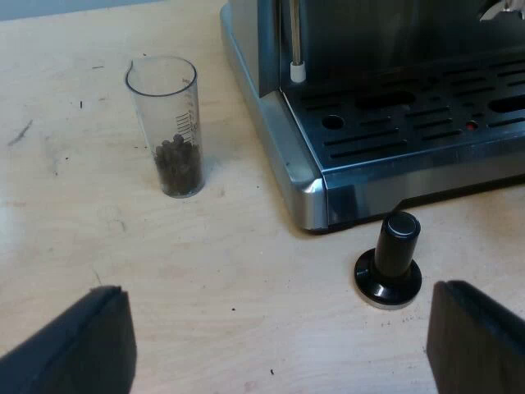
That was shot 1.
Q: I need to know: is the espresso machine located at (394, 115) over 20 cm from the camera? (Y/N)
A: Y
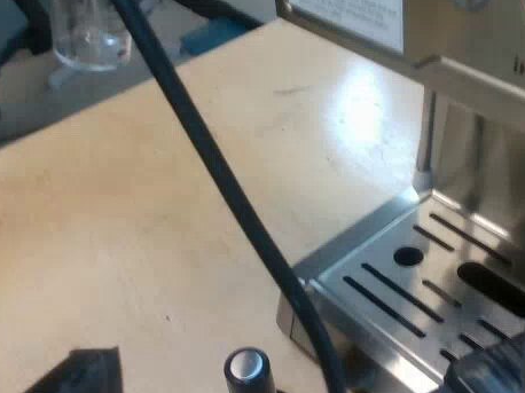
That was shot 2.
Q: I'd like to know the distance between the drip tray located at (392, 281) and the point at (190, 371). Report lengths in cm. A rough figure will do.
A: Approximately 14 cm
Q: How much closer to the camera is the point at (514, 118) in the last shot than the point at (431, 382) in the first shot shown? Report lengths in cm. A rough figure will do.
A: 10 cm
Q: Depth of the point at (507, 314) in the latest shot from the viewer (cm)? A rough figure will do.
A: Approximately 39 cm
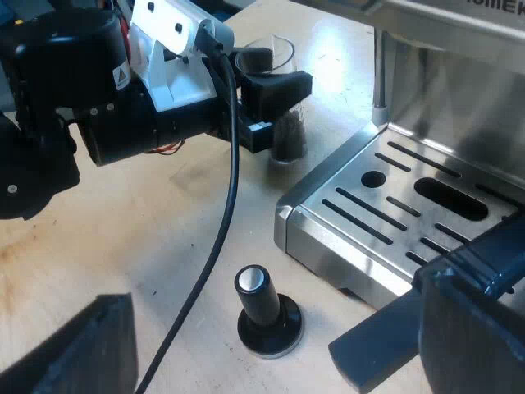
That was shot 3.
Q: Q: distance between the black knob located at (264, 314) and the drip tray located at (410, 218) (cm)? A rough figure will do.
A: Approximately 12 cm
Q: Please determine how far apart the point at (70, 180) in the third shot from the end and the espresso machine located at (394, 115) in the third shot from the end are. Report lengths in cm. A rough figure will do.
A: Approximately 29 cm
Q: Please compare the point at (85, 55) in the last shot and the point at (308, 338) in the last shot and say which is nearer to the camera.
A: The point at (85, 55) in the last shot
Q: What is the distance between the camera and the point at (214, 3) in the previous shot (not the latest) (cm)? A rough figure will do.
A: Approximately 240 cm
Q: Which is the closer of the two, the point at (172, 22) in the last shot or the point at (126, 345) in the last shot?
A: The point at (126, 345) in the last shot
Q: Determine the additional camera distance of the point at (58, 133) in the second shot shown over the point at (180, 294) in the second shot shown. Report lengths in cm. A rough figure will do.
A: Approximately 18 cm
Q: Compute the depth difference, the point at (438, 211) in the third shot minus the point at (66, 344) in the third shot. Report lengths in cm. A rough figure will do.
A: Approximately 28 cm
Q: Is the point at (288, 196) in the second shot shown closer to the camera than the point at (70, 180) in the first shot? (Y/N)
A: N
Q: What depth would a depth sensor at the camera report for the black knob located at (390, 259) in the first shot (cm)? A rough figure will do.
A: Approximately 34 cm
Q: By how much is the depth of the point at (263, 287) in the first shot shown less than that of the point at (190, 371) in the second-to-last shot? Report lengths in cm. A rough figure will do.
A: 8 cm
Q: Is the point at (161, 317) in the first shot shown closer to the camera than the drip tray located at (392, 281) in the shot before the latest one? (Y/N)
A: Y
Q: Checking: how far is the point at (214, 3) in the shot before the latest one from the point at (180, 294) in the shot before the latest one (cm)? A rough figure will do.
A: Approximately 202 cm
